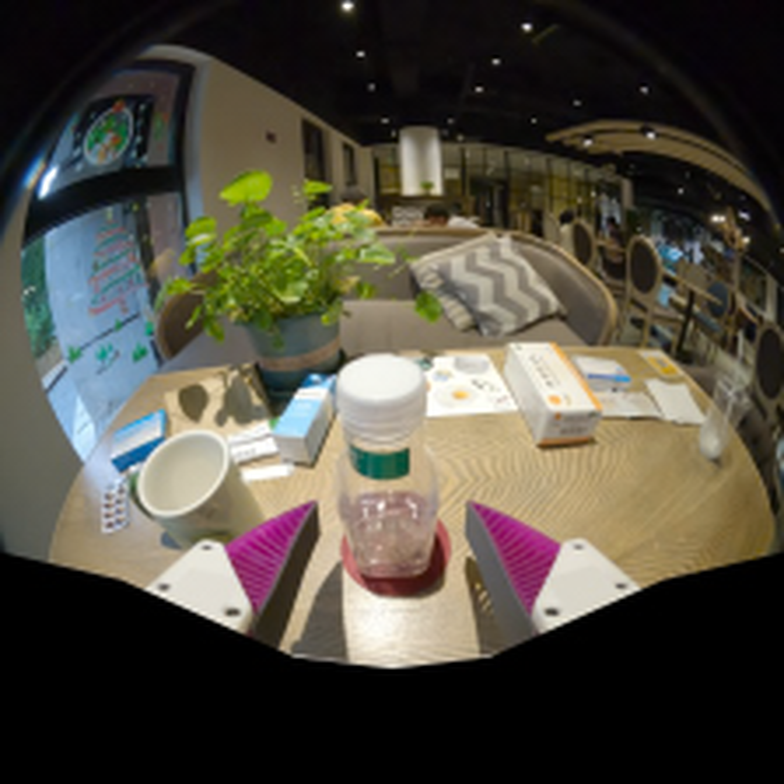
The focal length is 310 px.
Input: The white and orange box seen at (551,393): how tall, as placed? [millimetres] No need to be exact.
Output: 52 mm
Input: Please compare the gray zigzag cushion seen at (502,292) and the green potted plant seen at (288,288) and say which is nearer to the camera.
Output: the green potted plant
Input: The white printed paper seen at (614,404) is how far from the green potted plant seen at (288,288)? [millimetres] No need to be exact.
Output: 449 mm
